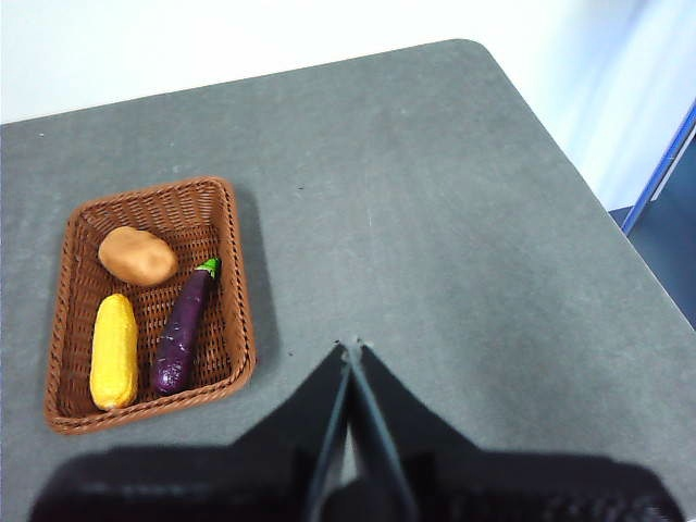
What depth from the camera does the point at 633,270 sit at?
58.3 cm

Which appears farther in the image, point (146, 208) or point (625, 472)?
point (146, 208)

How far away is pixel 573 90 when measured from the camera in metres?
1.058

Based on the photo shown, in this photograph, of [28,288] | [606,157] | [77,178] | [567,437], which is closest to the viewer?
[567,437]

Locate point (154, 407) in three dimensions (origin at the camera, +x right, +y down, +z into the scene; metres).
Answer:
(-0.178, 0.131, 0.436)

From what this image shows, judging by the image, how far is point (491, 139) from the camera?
0.719m

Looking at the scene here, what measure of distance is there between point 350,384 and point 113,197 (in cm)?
56.7

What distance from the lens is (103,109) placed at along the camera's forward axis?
0.783m

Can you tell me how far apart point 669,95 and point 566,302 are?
88.0 centimetres

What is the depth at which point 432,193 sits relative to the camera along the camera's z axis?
0.662 metres

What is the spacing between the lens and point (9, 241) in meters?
0.630

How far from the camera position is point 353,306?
0.565 meters

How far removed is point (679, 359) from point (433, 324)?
10.08 inches

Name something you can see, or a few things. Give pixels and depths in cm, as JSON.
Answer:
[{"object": "potato", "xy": [136, 256], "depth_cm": 52.5}, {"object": "yellow vegetable", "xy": [114, 349], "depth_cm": 48.2}, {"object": "basket", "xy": [240, 283], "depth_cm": 51.2}, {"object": "eggplant", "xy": [183, 330], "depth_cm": 49.4}]

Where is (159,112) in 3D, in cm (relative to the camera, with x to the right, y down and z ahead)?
(-31.1, -23.2, 77.6)

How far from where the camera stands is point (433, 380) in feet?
1.676

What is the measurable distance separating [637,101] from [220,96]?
0.942m

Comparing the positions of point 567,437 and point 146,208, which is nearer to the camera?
point 567,437
